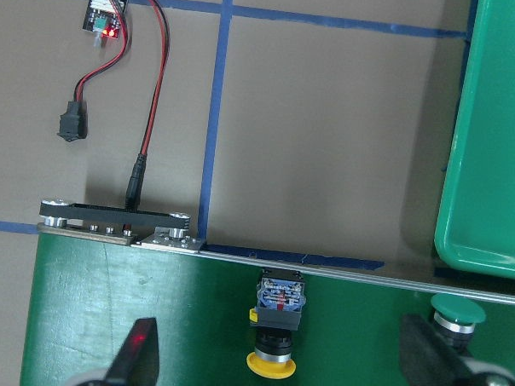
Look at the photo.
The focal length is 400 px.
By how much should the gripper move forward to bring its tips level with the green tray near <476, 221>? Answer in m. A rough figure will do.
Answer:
0.24 meters
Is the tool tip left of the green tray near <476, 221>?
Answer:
Yes
